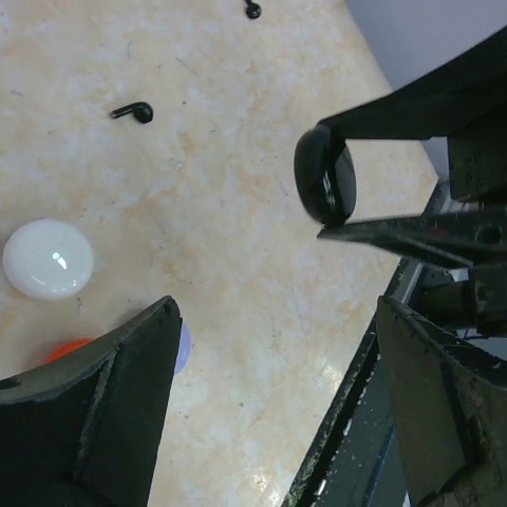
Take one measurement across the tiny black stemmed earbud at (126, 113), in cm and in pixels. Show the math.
True size ≈ 3.0 cm
Edge pixels: (112, 113), (152, 113)
Size in pixels = 152 - 112 = 40 px
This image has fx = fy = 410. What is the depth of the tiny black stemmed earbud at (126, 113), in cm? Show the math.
Depth = focal length · true size / size in pixels = 410 · 3.0 / 40 = 30.8 cm
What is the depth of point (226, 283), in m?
0.350
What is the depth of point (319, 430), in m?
0.386
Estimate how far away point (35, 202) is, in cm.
26.0
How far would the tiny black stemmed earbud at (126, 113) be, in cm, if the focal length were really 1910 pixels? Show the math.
Depth = focal length · true size / size in pixels = 1910 · 3.0 / 40 = 143.2 cm
